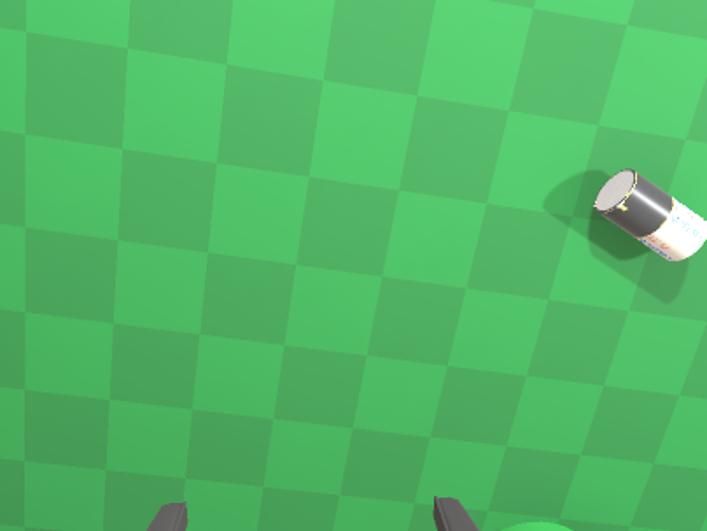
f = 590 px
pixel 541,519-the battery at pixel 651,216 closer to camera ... battery at pixel 651,216
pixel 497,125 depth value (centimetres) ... 31.1
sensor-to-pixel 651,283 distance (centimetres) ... 34.4
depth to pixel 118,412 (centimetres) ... 33.5
